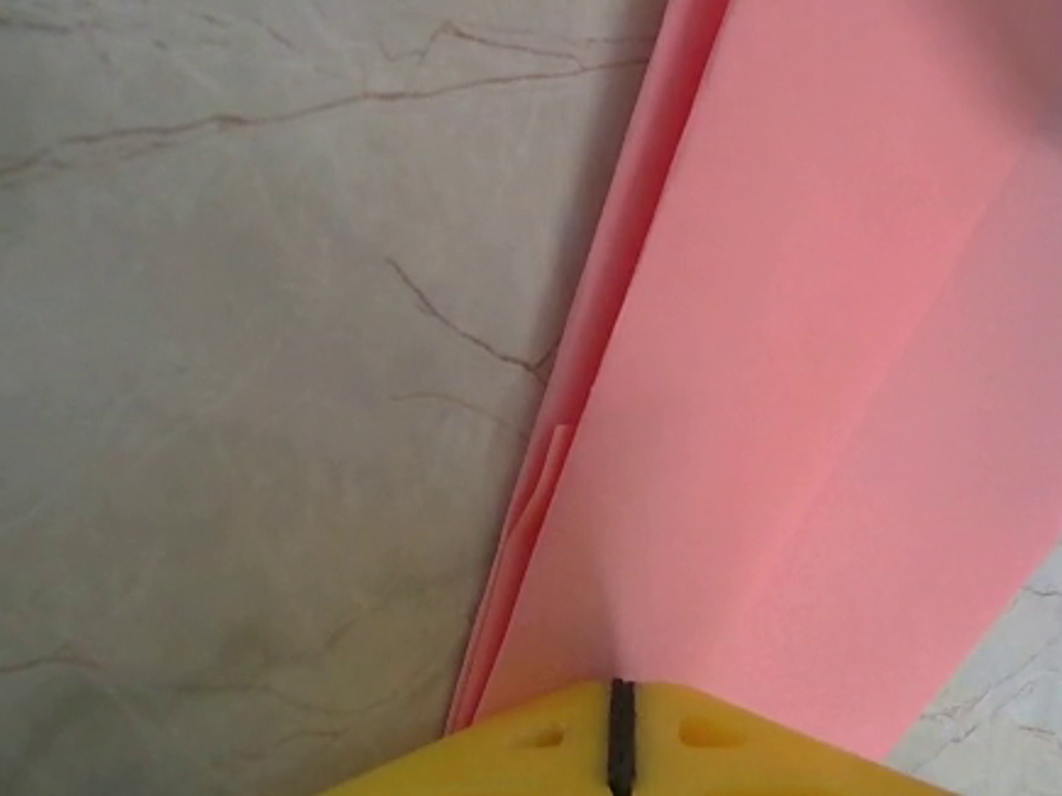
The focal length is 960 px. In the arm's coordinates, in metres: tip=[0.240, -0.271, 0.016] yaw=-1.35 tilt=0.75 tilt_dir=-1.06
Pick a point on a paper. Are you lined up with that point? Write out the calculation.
Paper: pixel (894, 274)
Spot straight below the gripper: (602, 725)
Error right in the image ≈ 0.042 m
Error up in the image ≈ 0.041 m
Image right, in the arm's axes = (cos(yaw), sin(yaw)) = (cos(-1.35), sin(-1.35)) = (0.219, -0.976)
Image up, in the arm's axes = (-sin(yaw), cos(yaw)) = (0.976, 0.219)
Move = error right × image right + error up × image up = 0.042 × (0.219, -0.976) + 0.041 × (0.976, 0.219) = (0.049, -0.032) m
New position = tip + move = (0.240, -0.271) + (0.049, -0.032) = (0.289, -0.303) m
Distance to move = √(0.049² + (-0.032)²) = 0.059 m
Lined up (within 0.02 m)? 0.059 ≥ 0.02, so no
